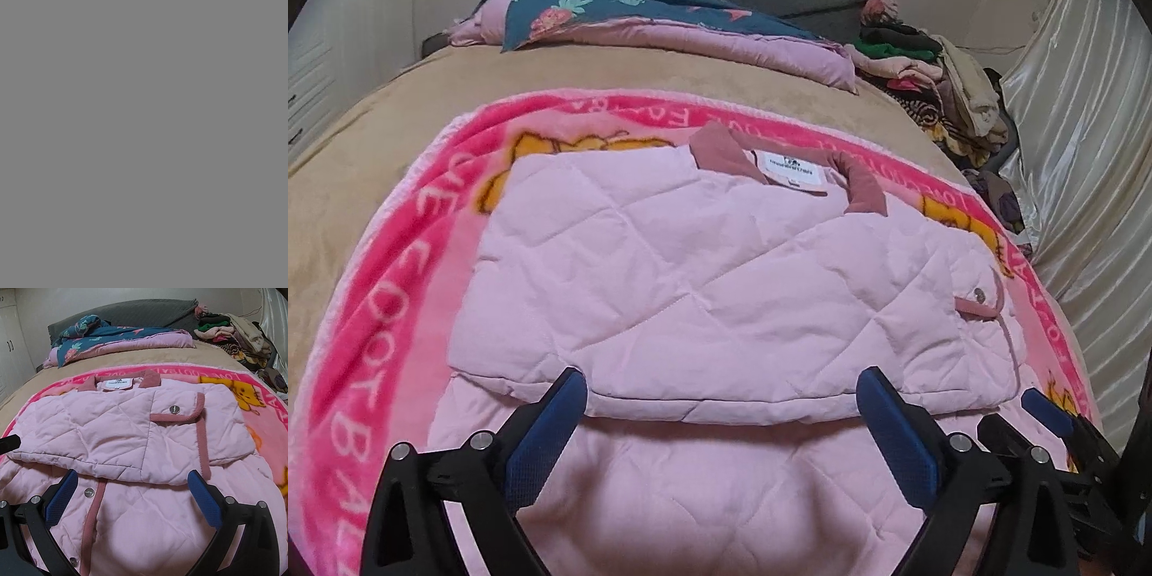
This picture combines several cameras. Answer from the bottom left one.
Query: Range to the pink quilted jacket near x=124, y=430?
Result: 6.8 inches
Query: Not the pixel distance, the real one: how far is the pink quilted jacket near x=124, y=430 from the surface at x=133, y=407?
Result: 1.5 inches
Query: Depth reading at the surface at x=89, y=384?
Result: 13.9 inches
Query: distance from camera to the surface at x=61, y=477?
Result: 6.5 inches
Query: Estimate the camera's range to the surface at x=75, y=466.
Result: 6.0 inches
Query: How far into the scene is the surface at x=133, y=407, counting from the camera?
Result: 7.5 inches
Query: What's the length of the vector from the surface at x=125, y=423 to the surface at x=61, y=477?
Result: 4.9 inches
